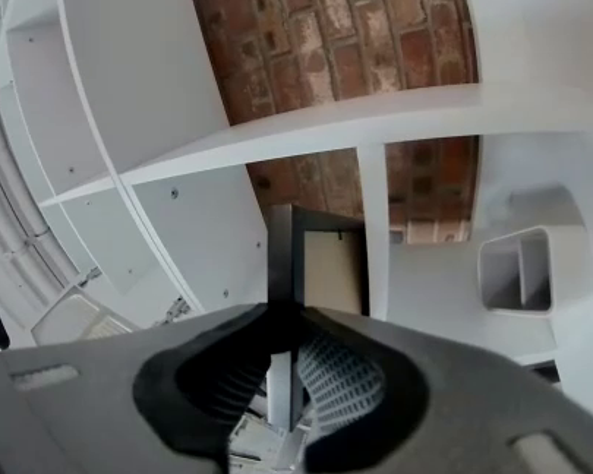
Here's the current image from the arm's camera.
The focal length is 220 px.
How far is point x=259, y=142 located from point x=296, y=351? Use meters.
The distance from point x=259, y=142 to point x=296, y=351 is 0.126 metres.

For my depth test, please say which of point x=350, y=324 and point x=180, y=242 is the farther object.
Of the pair point x=350, y=324 and point x=180, y=242, the one farther out is point x=180, y=242.

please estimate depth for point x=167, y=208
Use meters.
In camera coordinates, point x=167, y=208 has a depth of 0.255 metres.

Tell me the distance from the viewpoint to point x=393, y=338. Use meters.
The range from the camera to point x=393, y=338 is 0.081 metres.

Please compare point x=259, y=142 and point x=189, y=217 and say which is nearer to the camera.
Looking at point x=259, y=142 and point x=189, y=217, the camera sits closer to point x=259, y=142.

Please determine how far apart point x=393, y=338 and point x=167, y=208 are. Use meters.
The estimated distance from point x=167, y=208 to point x=393, y=338 is 0.276 metres.

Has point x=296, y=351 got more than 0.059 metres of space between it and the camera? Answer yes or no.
yes

